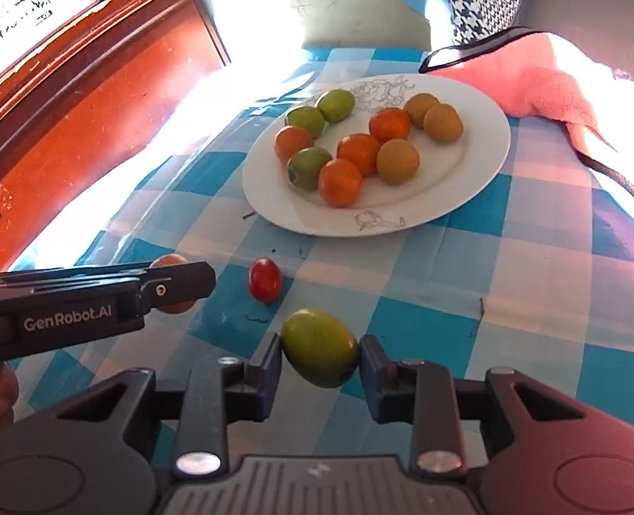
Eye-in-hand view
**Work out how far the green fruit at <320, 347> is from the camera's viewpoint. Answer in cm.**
12.1

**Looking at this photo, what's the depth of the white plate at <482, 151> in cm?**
25.5

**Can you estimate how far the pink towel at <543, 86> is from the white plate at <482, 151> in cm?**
8.3

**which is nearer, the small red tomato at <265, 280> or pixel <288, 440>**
pixel <288, 440>

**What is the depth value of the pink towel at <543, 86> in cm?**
25.5

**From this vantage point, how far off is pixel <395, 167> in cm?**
25.7

